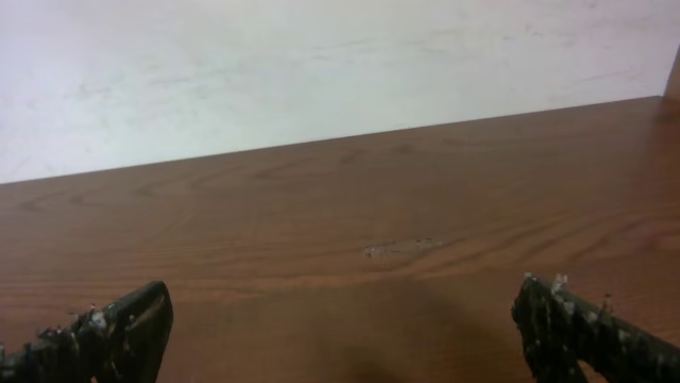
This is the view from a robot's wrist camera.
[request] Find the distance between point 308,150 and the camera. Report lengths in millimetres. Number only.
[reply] 584
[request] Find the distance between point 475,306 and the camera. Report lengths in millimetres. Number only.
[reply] 284
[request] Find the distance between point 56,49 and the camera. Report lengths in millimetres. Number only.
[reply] 531
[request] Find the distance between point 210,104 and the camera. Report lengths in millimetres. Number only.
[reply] 577
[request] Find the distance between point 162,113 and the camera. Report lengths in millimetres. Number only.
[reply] 583
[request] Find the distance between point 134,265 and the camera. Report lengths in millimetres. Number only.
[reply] 390
